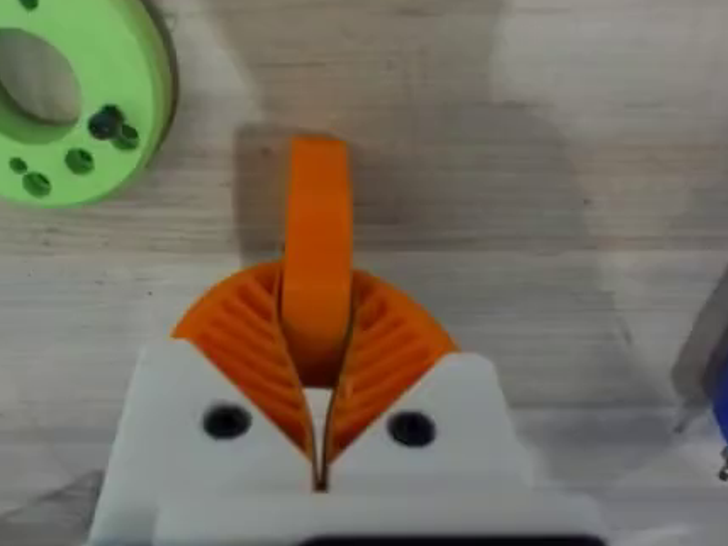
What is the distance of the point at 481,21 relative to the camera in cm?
20.7

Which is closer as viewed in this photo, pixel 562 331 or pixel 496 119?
pixel 496 119

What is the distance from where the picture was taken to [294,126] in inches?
8.74

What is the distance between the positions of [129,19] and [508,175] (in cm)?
14.3

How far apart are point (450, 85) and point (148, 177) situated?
11.6 centimetres

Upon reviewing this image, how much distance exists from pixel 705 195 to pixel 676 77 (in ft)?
0.167

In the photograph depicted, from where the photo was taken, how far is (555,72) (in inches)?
8.58

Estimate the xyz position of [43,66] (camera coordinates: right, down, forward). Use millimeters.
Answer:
(-111, -71, 204)

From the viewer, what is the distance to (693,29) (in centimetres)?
21.4

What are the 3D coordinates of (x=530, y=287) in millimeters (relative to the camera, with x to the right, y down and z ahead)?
(69, 6, 267)

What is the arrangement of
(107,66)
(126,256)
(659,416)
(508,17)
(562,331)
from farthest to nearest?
(659,416) → (562,331) → (126,256) → (508,17) → (107,66)

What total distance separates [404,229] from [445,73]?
0.062m

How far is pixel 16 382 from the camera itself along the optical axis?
0.280m

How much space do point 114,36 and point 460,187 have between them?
0.132 metres

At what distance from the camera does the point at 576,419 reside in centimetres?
31.2

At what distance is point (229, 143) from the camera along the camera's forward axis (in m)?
0.224

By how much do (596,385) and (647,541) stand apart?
130mm

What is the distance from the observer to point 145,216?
23.8 cm

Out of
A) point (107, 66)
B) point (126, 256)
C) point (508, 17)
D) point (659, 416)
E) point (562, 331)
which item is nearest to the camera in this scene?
point (107, 66)

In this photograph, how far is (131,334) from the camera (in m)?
0.269

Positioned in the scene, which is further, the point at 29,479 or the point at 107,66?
the point at 29,479

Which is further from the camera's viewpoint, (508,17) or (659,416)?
(659,416)

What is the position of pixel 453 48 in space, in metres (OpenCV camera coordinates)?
(0.030, -0.076, 0.211)
